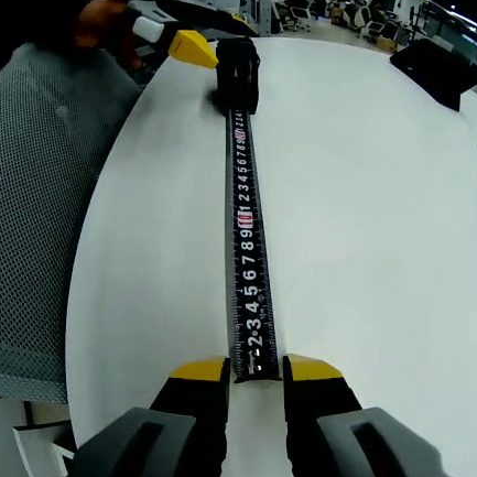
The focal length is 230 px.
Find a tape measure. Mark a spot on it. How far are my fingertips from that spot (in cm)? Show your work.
Where the fingertips would meet: pixel (256, 354), depth ≈ 12.5 cm
Tape measure: pixel (256, 361), depth ≈ 11.4 cm
Ahead = object depth - fingertip depth = 11.4 - 12.5 = -1.1 cm
Right of the fingertips ≈ 0.0 cm
Down from the fingertips ≈ -0.1 cm
Total distance = sqrt(ahead^2 + right^2 + down^2) = sqrt((-1.1)^2 + 0.0^2 + (-0.1)^2) = 1.1 cm
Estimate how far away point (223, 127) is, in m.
0.226
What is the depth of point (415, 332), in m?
0.128
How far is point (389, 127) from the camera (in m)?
0.229
